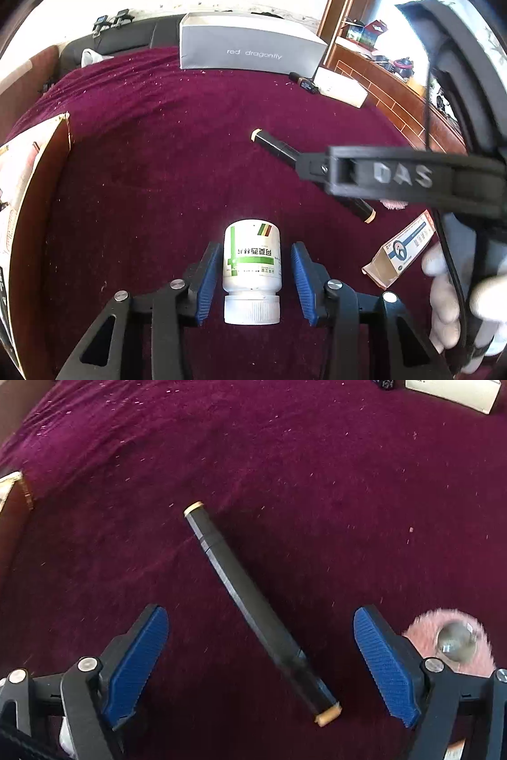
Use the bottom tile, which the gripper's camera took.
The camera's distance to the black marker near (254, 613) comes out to 12.9 centimetres.
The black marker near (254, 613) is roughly 1.4 centimetres across.
